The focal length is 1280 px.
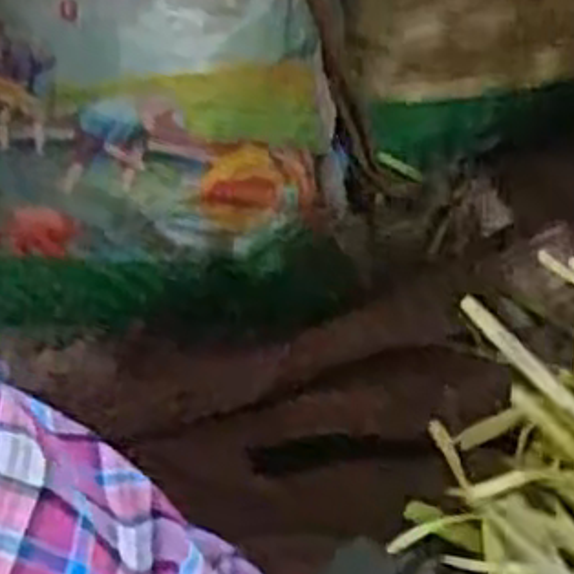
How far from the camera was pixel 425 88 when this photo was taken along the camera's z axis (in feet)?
3.085

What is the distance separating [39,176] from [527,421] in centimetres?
40.5

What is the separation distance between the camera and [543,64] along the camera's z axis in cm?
91.9

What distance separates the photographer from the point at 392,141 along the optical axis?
109.1 cm

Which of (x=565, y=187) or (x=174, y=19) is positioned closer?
(x=174, y=19)

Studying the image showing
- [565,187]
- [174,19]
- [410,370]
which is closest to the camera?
[174,19]

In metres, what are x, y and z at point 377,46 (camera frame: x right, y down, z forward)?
(0.065, -0.173, 0.917)

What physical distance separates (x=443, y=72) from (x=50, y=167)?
293mm

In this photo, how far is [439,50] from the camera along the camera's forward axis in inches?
36.48

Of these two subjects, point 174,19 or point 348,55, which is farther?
point 348,55

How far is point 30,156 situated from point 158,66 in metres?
0.103

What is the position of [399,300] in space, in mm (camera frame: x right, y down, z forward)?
(81, 10, 919)

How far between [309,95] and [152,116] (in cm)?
12.9

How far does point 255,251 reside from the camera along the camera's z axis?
2.881 feet

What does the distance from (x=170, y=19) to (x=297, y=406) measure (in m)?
0.289

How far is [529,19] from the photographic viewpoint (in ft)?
2.972

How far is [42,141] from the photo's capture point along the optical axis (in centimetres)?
83.8

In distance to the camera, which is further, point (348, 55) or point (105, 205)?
point (348, 55)

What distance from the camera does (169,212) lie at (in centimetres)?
84.3

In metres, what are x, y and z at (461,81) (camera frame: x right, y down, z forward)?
(0.127, -0.150, 0.925)

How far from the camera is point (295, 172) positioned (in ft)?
2.921

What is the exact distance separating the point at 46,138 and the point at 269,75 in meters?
0.152

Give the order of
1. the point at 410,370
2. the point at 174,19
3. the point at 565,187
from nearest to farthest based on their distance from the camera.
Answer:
the point at 174,19 < the point at 410,370 < the point at 565,187
